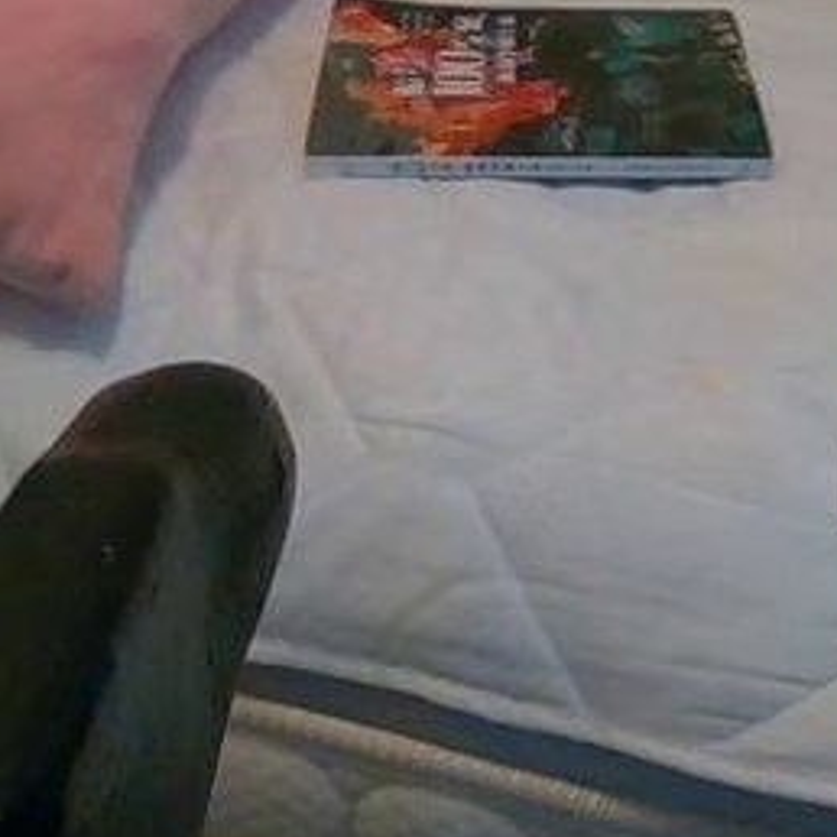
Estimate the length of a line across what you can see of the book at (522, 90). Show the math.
Actual span ≈ 19.4 cm
Endpoints: (318, 82), (756, 100)
Apparent span = √((756 - 318)² + (100 - 82)²) = 438 px
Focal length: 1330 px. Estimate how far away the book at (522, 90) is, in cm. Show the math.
Depth = focal length · actual span / apparent span = 1330 · 19.4 / 438 = 58.9 cm
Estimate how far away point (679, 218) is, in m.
0.530
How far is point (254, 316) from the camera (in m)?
0.483
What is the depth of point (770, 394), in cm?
44.7
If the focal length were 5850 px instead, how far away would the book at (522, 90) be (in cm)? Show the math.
Depth = focal length · actual span / apparent span = 5850 · 19.4 / 438 = 259.1 cm
